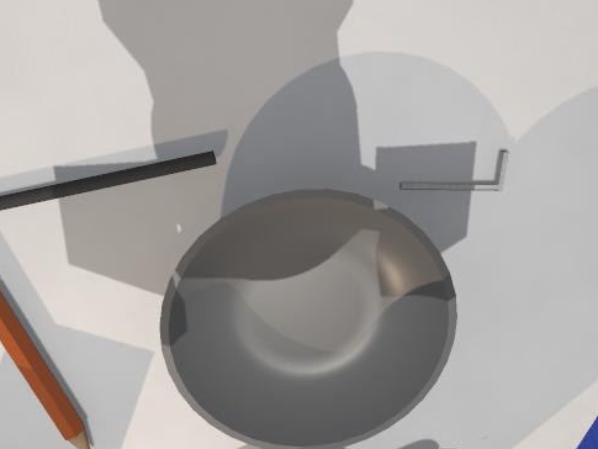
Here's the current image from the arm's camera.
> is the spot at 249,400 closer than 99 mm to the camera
no
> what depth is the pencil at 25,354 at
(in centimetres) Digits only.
18.2
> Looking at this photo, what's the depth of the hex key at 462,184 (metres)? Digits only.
0.183
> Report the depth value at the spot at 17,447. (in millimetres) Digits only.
205
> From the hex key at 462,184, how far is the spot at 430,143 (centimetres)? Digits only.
1.9
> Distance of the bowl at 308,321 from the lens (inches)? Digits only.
7.6
